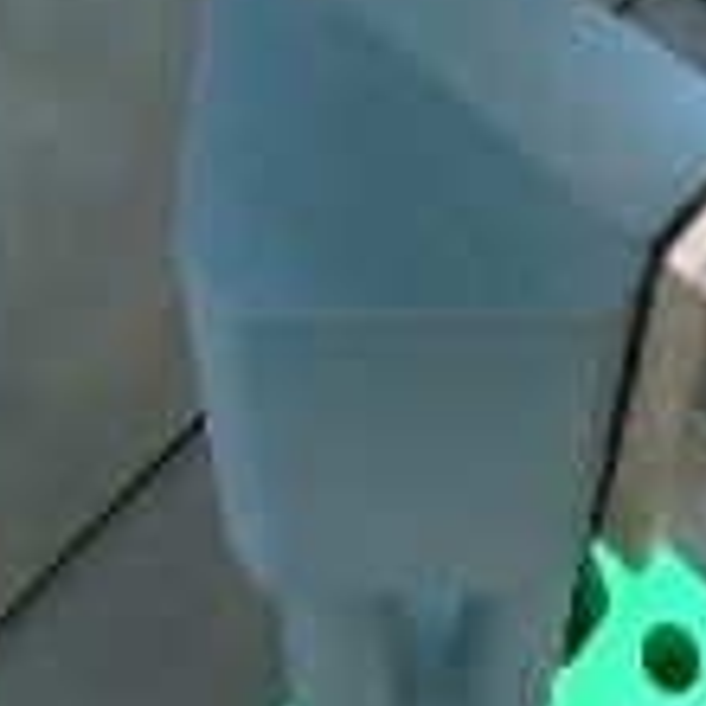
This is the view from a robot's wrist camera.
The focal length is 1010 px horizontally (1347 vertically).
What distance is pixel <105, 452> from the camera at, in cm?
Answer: 44.9 centimeters.
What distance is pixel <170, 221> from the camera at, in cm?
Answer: 46.5 centimeters.
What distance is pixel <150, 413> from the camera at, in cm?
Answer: 46.1 centimeters.
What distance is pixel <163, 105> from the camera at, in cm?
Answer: 46.3 centimeters.
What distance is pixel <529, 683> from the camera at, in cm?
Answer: 17.6 centimeters.
